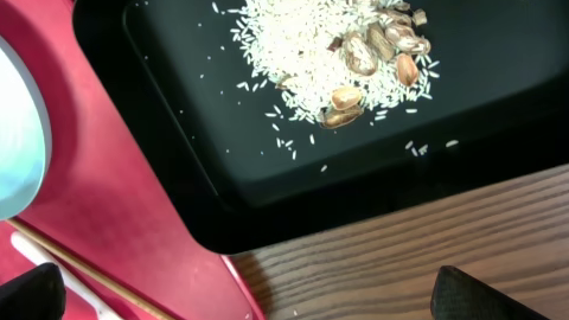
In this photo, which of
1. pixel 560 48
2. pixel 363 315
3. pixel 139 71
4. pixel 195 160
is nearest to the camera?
pixel 560 48

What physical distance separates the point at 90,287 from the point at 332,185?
0.813 ft

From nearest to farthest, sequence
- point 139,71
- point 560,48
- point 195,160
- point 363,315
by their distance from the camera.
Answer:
point 560,48 < point 139,71 < point 195,160 < point 363,315

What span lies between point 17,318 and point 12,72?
254 millimetres

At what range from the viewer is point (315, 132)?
254 millimetres

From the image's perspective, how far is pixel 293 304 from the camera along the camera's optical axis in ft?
1.06

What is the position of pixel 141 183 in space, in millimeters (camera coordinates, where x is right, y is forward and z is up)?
(-111, 290, -18)

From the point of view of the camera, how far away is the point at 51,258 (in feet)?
1.09

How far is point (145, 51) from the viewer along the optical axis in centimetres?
24.6

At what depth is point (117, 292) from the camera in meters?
0.34

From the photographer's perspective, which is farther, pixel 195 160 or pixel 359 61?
pixel 195 160

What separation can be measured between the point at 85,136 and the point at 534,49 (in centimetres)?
29.6

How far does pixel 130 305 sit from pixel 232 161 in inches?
7.33

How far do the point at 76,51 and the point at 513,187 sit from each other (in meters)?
0.30

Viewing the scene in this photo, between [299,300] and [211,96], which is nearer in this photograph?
[211,96]

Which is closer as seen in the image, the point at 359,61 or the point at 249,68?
the point at 359,61

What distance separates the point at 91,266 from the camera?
0.34m

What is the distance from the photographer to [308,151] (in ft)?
0.86

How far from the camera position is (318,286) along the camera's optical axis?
0.31 m

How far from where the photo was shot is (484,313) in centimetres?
8.0

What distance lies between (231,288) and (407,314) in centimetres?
13.9

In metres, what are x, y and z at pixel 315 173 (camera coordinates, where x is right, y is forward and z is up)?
(0.021, 0.268, -0.009)

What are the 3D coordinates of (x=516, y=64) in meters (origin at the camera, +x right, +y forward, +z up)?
(0.127, 0.222, 0.053)
